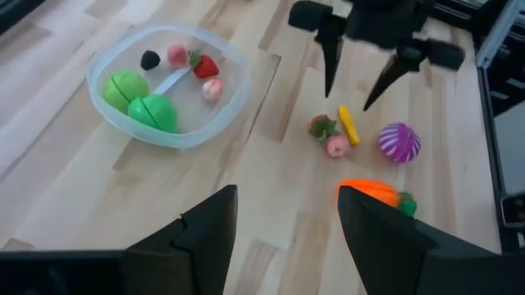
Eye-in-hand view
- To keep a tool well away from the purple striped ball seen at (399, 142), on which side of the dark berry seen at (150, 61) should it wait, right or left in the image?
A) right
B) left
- B
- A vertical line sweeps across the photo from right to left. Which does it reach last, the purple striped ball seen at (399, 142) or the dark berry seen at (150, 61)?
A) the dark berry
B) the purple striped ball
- A
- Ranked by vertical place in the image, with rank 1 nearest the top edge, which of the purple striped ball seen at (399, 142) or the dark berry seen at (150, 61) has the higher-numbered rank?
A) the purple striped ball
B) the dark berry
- A
